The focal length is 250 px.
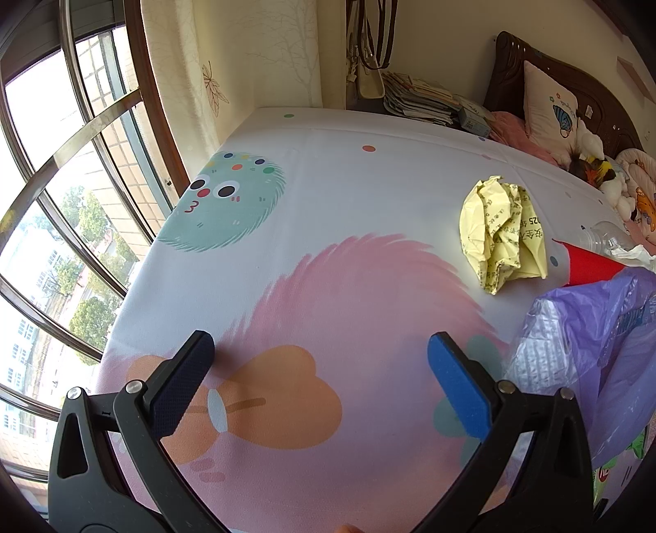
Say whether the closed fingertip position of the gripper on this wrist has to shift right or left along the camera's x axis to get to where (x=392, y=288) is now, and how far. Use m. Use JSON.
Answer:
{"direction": "right", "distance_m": 0.036}

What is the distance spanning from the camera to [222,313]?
12.5 centimetres

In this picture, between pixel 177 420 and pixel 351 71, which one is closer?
pixel 177 420

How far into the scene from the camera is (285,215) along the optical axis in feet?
0.546

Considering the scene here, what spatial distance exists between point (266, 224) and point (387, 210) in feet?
0.281

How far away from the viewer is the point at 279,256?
148 millimetres

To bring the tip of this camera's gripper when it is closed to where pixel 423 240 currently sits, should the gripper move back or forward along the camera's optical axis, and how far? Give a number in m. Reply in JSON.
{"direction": "forward", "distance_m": 0.031}

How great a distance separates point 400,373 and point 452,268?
0.254 feet

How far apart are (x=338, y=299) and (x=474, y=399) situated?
0.086 meters

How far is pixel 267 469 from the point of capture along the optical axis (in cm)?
8.3

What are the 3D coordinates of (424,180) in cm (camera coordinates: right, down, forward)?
(8.5, -7.5, 19.9)

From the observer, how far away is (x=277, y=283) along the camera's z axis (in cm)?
13.7

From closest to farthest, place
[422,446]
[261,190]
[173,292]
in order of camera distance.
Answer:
[422,446], [173,292], [261,190]

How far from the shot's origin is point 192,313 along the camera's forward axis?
0.123 meters

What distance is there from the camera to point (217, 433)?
9.0cm

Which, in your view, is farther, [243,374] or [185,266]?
[185,266]

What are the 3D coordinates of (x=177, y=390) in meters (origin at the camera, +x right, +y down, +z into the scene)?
(-0.054, 0.045, 0.071)

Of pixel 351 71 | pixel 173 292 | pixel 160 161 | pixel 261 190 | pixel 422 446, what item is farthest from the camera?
pixel 351 71

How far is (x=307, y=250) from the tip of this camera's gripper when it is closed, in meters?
0.053

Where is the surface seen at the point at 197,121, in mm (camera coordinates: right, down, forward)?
(-129, -143, 195)

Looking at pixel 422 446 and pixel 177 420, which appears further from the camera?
pixel 422 446

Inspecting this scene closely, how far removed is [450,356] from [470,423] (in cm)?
3.1

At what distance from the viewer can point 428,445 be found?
91 millimetres

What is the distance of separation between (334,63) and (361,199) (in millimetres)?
272

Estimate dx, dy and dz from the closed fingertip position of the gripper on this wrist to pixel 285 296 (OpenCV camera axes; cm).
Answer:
(-2.4, -2.0, 0.4)

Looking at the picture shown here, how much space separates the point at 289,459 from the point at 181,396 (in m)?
0.055

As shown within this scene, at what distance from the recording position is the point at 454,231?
16.7 centimetres
